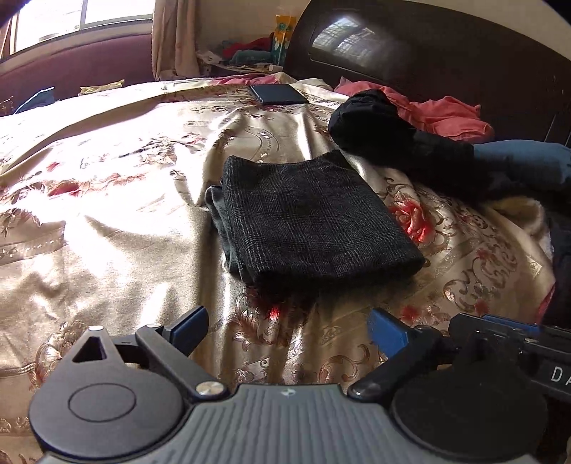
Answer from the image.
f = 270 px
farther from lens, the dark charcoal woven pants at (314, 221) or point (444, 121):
Point (444, 121).
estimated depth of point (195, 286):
24.0 cm.
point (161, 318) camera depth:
20.7 cm.
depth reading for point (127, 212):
28.7 cm.
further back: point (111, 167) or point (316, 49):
Point (316, 49).
